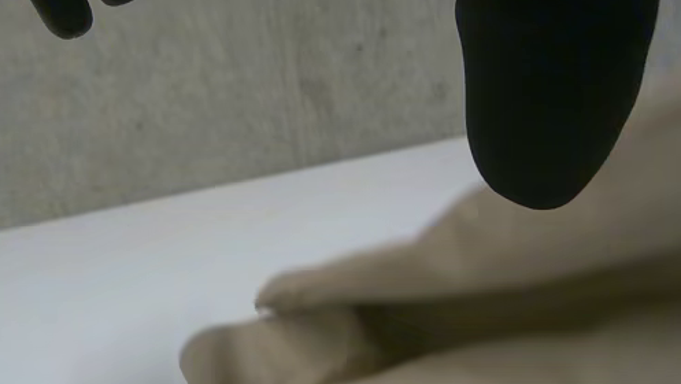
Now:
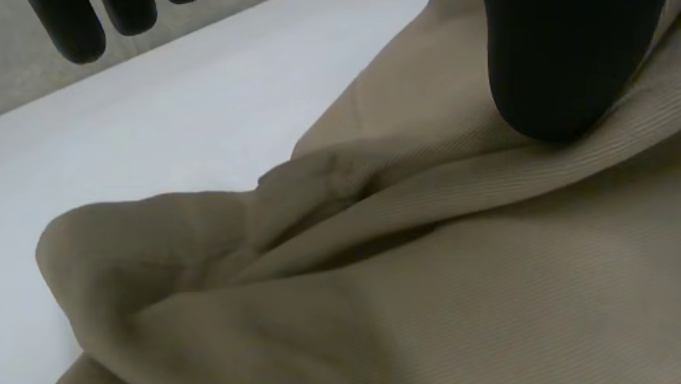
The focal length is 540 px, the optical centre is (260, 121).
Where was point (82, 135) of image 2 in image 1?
[253, 237]
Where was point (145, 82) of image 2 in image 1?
[312, 200]
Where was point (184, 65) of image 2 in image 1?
[348, 192]
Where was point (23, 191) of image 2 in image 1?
[202, 277]
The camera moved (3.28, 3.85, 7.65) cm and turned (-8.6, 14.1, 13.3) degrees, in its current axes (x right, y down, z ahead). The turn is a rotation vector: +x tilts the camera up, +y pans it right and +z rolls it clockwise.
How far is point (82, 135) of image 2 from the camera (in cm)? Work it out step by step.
Same point in image 1: (253, 237)
Lens distortion: small
Without the rotation = (253, 237) rotated by (8.6, -14.1, -13.3) degrees = (138, 171)
Shift in x = 138 - 82 = 56 px
Pixels from centre = 138 - 260 = -122 px
Depth = (focal length * move right - pixels from centre * move ahead) / shift = (540 * 3.28 - (-122) * 7.65) / 56 = (1771.2 - (-933.3)) / 56 = 2704.5 / 56 = 48.3 cm
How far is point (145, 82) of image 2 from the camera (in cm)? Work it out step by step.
Same point in image 1: (312, 200)
Lens distortion: small
Without the rotation = (312, 200) rotated by (8.6, -14.1, -13.3) degrees = (187, 120)
Shift in x = 187 - 145 = 42 px
Pixels from centre = 187 - 260 = -73 px
Depth = (focal length * move right - pixels from centre * move ahead) / shift = (540 * 3.28 - (-73) * 7.65) / 42 = (1771.2 - (-558.45)) / 42 = 2329.65 / 42 = 55.5 cm
